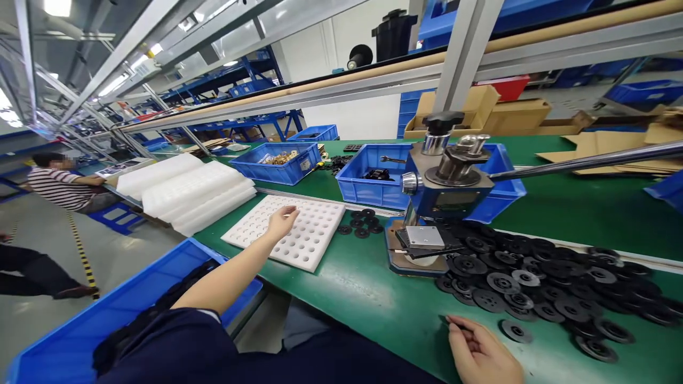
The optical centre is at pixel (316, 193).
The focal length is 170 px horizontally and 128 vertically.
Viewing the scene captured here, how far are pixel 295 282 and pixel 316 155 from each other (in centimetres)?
72.9

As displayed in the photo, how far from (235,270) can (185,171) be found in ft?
2.018

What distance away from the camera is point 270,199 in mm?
677

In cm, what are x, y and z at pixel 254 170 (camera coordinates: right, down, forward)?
(-31.4, -15.7, 84.2)

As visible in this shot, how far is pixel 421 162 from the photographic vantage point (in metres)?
0.238

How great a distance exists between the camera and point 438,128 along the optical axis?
21.0 cm

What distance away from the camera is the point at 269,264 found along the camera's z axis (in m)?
0.473

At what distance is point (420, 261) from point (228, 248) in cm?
56.2

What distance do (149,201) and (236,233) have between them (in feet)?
1.057

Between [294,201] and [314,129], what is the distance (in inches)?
42.73

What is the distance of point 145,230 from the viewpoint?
55.85 inches

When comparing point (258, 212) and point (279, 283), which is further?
point (258, 212)

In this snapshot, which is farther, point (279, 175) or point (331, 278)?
point (279, 175)

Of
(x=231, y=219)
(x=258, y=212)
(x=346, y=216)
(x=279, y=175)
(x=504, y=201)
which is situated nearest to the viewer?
(x=504, y=201)

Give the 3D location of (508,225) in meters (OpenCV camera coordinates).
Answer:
(0.987, 0.219, 0.861)

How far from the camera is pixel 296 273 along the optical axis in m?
0.442

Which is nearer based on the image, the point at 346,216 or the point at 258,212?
the point at 346,216

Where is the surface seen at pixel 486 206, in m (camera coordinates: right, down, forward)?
(0.399, 0.039, 0.392)

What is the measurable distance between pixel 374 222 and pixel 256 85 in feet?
7.084

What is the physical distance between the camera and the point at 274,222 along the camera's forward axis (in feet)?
1.832

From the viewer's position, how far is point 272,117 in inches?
77.32

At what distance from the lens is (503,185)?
394 mm

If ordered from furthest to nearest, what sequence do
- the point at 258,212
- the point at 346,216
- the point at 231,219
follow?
1. the point at 231,219
2. the point at 258,212
3. the point at 346,216
